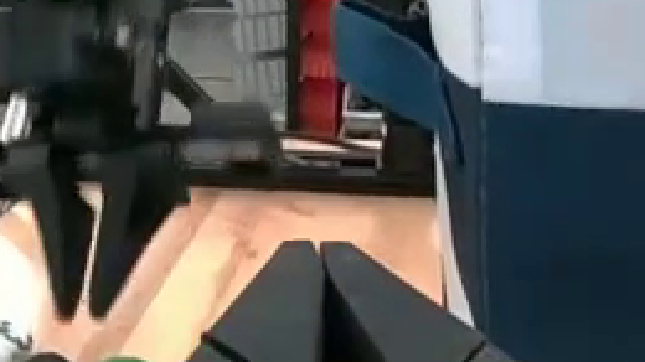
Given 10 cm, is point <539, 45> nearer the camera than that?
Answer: nope
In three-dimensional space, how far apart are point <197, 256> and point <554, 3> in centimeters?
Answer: 49.1 cm
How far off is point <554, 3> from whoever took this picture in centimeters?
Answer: 14.3 cm
